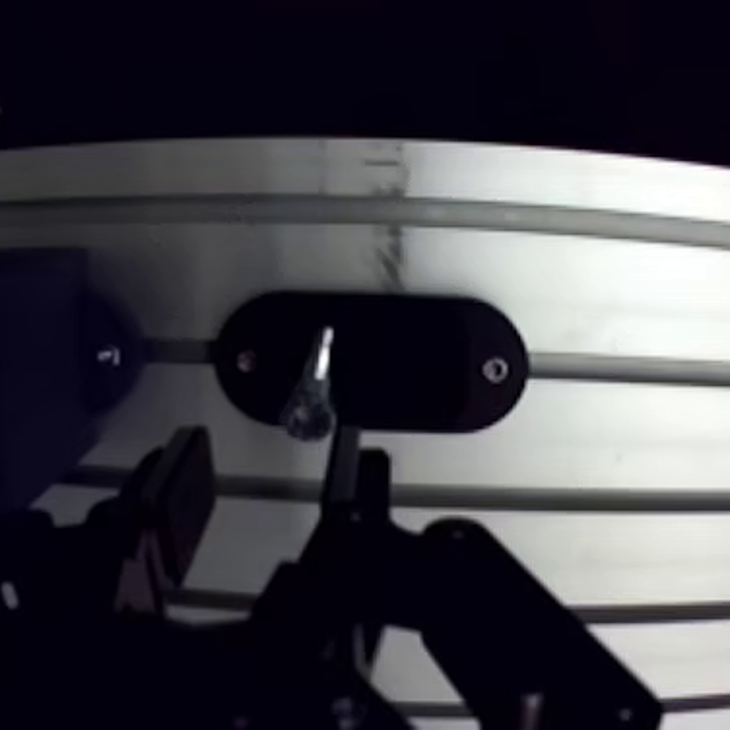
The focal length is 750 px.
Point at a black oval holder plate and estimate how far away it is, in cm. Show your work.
Position in the image: (428, 350)
Endpoints: (214, 357), (526, 367)
Span in the image = √((526 − 214)² + (367 − 357)²) = 312 px
Actual span ≈ 10.4 cm
Depth = focal length × actual span ÷ span in the image = 750 × 10.4 ÷ 312 = 25.0 cm
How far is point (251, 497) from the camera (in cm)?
26.9
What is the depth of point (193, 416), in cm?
26.0
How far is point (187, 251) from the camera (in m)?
0.246
